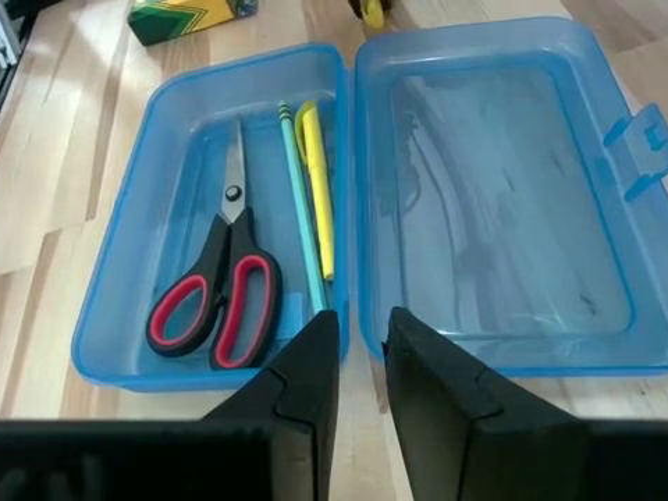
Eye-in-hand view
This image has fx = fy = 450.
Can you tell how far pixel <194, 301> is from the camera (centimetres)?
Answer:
24.5 centimetres from the camera.
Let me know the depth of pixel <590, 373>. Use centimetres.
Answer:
That's 18.3 centimetres.
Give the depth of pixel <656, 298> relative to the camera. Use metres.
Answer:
Around 0.196 metres.
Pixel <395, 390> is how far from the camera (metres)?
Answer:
The depth is 0.093 metres.
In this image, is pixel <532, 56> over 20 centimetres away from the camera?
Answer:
yes
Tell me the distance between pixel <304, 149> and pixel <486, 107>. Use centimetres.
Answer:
11.3 centimetres or so.
